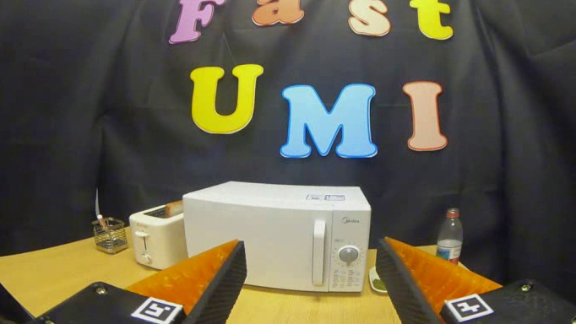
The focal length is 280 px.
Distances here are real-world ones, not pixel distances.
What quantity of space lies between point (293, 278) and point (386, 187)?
1.722 feet

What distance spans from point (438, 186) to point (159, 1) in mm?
1658

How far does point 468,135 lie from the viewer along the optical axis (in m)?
0.850

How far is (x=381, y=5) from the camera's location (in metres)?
0.962

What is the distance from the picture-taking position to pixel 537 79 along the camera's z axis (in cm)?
61.1

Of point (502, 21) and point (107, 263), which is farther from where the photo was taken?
point (502, 21)

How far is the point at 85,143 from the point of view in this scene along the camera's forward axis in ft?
3.219

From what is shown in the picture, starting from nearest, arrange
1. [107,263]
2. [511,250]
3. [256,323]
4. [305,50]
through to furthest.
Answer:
[256,323] → [107,263] → [511,250] → [305,50]

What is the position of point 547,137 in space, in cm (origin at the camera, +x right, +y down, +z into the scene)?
(82.7, -5.9, 59.3)

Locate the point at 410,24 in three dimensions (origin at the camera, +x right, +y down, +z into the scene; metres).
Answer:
(0.506, -0.654, 0.934)

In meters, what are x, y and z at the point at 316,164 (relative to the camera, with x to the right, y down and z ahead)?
(0.097, 0.009, 0.953)

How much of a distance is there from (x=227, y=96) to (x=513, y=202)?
115.4cm

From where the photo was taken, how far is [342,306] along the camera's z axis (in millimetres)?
479

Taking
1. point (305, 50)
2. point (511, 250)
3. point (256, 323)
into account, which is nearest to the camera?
point (256, 323)

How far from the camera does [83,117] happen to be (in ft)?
3.140

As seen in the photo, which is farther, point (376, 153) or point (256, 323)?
point (376, 153)

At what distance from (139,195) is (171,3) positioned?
3.548 feet

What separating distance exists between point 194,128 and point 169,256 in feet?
2.021

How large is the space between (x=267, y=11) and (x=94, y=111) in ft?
3.069

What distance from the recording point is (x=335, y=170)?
939 mm

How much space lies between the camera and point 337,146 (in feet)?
3.087

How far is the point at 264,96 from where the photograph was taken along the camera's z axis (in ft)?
3.300

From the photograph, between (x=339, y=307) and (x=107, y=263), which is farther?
(x=107, y=263)
